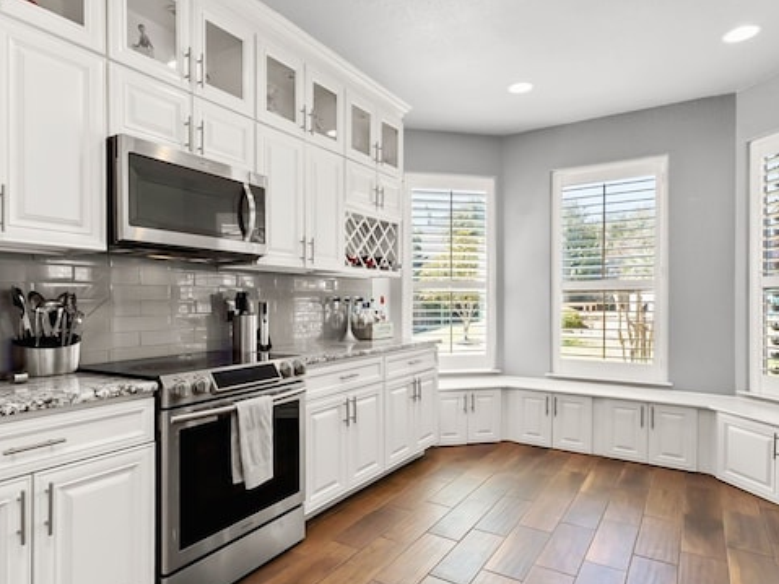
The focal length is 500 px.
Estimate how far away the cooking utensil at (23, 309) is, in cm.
205.7
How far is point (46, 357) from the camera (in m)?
2.020
